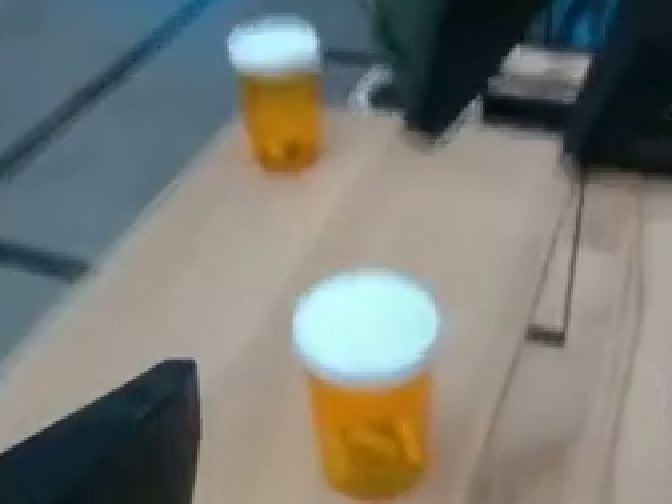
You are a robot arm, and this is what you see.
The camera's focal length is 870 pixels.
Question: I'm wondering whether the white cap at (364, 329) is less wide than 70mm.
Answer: yep

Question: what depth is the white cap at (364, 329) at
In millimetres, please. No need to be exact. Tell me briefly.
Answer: About 267mm from the camera.

